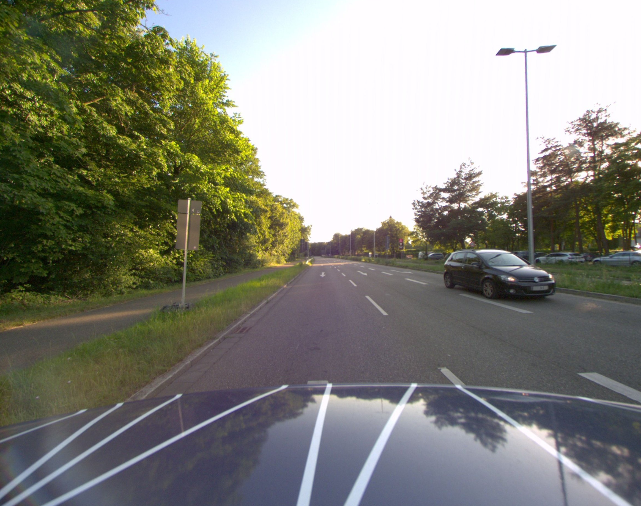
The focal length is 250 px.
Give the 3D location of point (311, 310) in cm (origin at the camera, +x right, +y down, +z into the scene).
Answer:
(-26, 178, 763)

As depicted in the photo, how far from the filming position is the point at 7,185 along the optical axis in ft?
21.5

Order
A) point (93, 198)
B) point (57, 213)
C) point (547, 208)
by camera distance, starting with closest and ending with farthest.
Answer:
1. point (57, 213)
2. point (93, 198)
3. point (547, 208)

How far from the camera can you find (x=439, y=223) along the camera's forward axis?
121 ft

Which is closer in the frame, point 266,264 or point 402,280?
point 402,280

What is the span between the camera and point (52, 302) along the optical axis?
25.7 feet

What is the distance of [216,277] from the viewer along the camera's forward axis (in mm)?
17439

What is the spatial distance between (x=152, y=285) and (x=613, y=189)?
4646cm

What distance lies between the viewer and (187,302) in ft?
29.7

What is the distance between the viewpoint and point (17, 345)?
4.82m

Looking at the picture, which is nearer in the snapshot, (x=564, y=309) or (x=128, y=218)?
(x=564, y=309)

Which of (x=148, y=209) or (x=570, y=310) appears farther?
(x=148, y=209)

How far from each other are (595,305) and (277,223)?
34112 millimetres

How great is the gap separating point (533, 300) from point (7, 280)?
15.0m

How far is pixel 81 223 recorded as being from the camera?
370 inches

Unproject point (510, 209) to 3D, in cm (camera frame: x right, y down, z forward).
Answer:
(3671, -833, 4696)

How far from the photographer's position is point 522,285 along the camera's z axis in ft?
23.3

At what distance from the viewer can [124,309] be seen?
307 inches

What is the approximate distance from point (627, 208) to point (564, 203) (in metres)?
5.90

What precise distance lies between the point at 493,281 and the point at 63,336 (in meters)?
10.9

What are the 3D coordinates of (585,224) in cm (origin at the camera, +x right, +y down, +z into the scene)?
(3832, -405, 3470)

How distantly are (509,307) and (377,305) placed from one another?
12.3 ft

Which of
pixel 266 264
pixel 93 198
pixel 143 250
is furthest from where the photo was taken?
pixel 266 264
